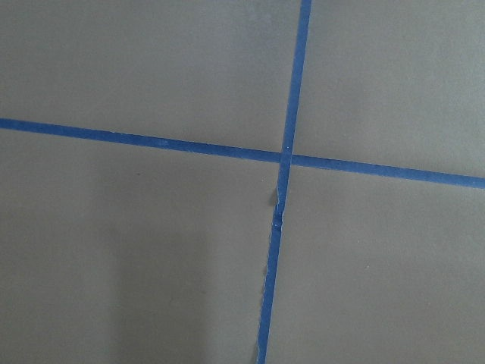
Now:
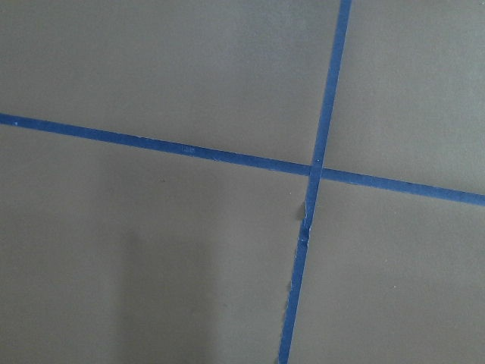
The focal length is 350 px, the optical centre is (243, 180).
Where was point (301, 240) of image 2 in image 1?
[274, 225]
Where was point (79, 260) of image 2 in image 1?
[60, 254]
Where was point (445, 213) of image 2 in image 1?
[413, 193]
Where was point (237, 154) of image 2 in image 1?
[209, 144]
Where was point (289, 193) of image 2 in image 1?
[262, 180]
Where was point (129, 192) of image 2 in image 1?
[106, 186]
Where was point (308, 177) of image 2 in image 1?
[278, 164]
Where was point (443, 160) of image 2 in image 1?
[408, 142]
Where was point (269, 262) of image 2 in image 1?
[245, 248]
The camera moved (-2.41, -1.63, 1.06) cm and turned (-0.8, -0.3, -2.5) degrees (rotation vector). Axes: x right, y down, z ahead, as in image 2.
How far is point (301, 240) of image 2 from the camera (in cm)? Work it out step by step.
Match in image 1: (274, 225)
Lens distortion: small
With the camera's turn undone = (274, 225) rotated by (0.8, 0.3, 2.5) degrees = (274, 221)
Shift in x = 274 − 301 = -27 px
Pixels from centre = 274 − 243 = 31 px
Depth = (focal length × move right − pixels from centre × move ahead) ÷ shift = (350 × (-2.41) − 31 × 1.06) ÷ (-27) = (-843.5 − 32.86) ÷ (-27) = -876.36 ÷ (-27) = 32.5 cm
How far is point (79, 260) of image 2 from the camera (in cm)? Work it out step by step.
Match in image 1: (60, 254)
Lens distortion: small
With the camera's turn undone = (60, 254) rotated by (0.8, 0.3, 2.5) degrees = (60, 241)
Shift in x = 60 − 79 = -19 px
Pixels from centre = 60 − 243 = -183 px
Depth = (focal length × move right − pixels from centre × move ahead) ÷ shift = (350 × (-2.41) − (-183) × 1.06) ÷ (-19) = (-843.5 − (-193.98)) ÷ (-19) = -649.52 ÷ (-19) = 34.2 cm
